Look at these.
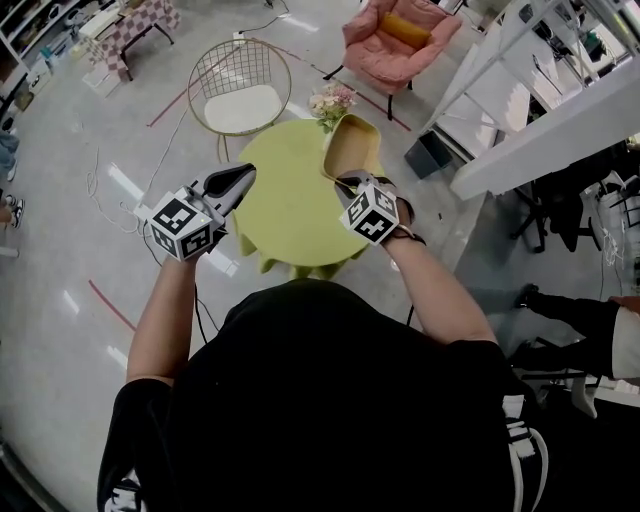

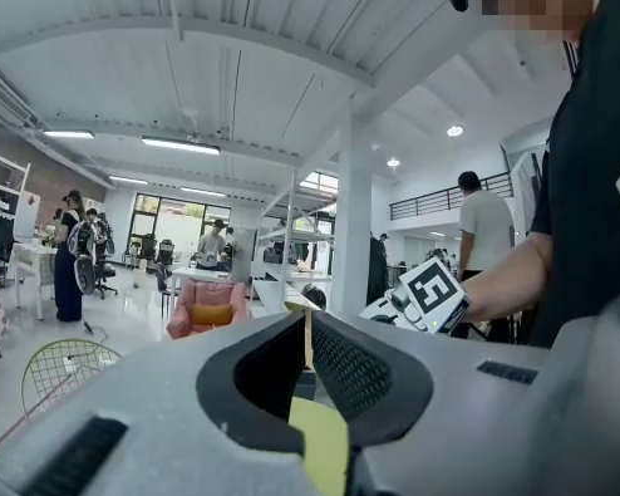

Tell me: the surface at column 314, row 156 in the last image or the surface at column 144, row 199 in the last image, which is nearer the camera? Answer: The surface at column 314, row 156 in the last image, I think.
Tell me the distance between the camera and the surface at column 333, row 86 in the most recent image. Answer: That's 5.0 ft.
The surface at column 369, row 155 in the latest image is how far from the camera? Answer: It's about 5.6 ft away.
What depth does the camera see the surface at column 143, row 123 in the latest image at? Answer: Roughly 6.6 ft from the viewpoint.
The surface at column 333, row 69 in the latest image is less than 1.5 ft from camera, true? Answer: no
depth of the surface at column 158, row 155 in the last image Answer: Around 10.1 ft.
